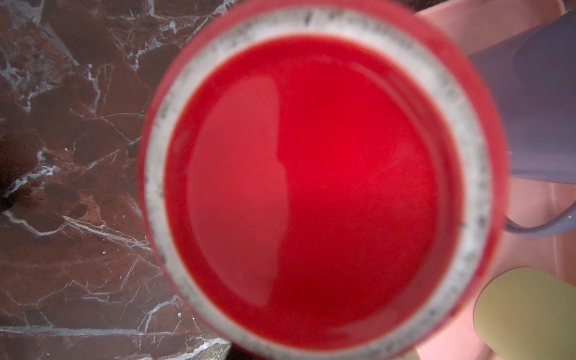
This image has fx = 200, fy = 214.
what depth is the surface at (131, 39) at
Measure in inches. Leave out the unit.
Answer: 6
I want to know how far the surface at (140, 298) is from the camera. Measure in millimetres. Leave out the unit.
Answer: 184
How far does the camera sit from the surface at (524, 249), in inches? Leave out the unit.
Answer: 7
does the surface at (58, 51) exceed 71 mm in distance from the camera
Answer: yes
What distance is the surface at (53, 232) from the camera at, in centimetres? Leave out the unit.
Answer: 17
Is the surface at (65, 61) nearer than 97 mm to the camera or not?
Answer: no
